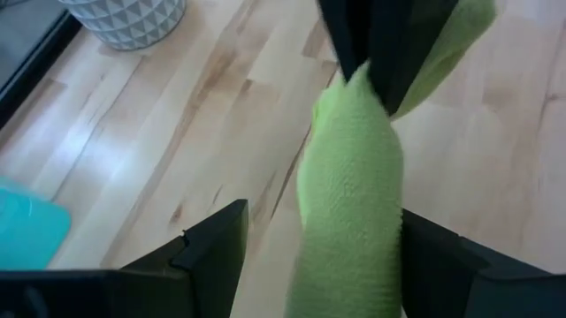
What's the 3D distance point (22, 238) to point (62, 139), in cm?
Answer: 12.7 cm.
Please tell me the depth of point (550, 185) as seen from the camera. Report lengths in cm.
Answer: 20.9 cm.
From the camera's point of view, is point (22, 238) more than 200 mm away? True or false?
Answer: True.
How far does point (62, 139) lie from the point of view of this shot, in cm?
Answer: 32.2 cm.
